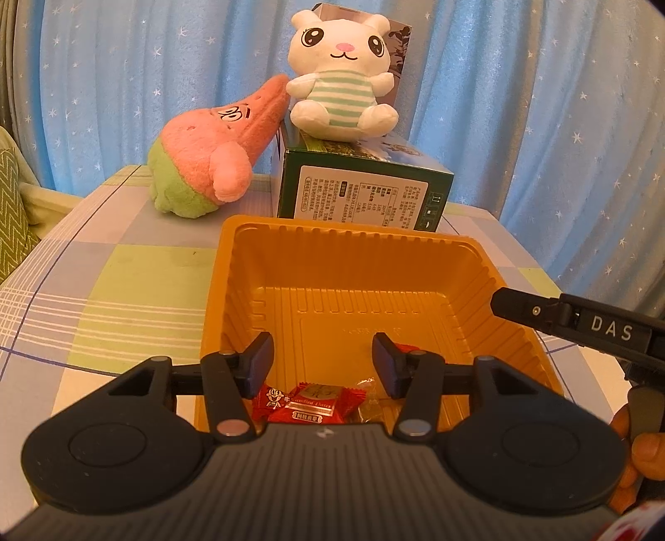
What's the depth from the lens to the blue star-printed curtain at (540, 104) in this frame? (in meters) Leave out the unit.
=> 0.522
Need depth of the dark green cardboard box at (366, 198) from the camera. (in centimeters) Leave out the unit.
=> 34.7
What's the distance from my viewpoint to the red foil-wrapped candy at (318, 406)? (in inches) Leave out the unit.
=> 7.1
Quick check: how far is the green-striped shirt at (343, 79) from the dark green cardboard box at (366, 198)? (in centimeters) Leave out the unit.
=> 13.9
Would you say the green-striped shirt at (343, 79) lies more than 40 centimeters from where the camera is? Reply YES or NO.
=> NO
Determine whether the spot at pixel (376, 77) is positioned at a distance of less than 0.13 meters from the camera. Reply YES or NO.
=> NO
